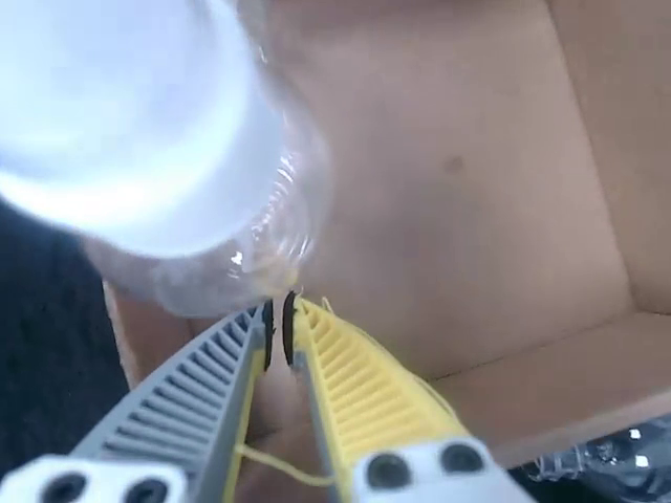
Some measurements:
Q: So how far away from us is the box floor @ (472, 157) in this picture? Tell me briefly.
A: 174 mm.
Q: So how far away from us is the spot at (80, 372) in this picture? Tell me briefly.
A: 157 mm.
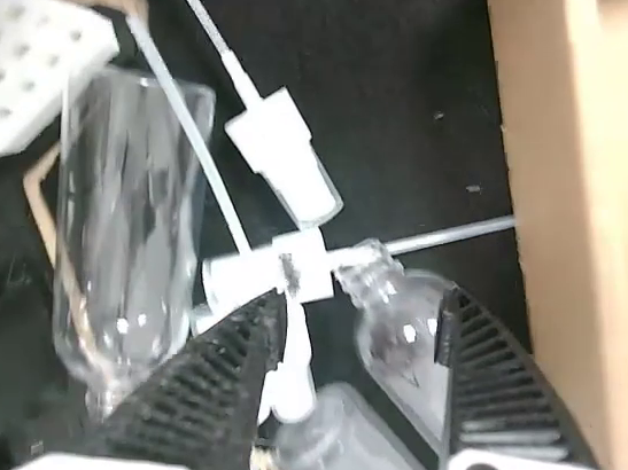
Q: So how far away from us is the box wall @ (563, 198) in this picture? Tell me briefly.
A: 145 mm.
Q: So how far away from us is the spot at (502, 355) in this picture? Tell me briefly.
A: 101 mm.
